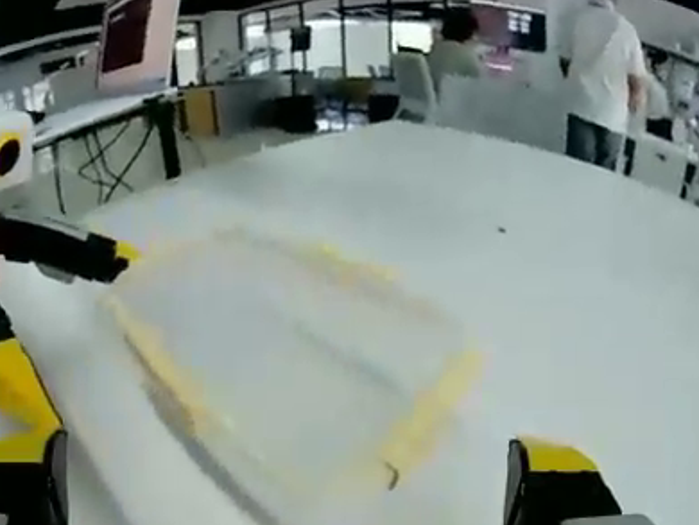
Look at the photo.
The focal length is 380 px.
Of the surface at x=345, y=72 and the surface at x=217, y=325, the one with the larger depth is the surface at x=345, y=72.
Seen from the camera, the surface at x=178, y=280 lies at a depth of 0.31 m.
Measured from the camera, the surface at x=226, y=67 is 4.69 m away.
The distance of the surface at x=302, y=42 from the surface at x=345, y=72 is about 0.69 m.
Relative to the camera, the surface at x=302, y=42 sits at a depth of 4.29 m.
